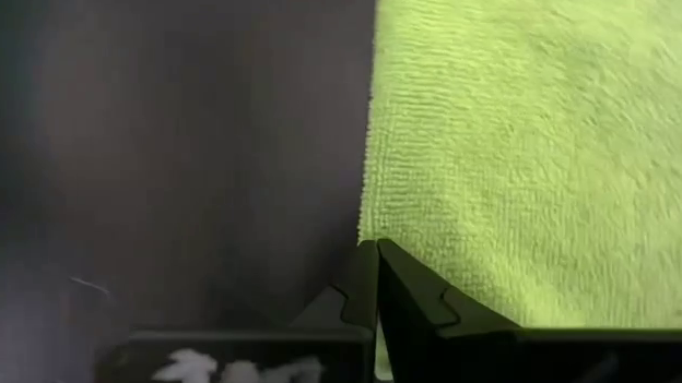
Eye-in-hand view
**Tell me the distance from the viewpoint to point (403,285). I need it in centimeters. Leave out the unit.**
7.3

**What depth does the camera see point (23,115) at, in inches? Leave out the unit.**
4.8

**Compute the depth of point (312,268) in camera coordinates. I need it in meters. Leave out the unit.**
0.109

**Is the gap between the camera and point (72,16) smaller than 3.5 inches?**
no

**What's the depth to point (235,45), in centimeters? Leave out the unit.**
12.0

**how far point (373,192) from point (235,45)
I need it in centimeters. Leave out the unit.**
6.9

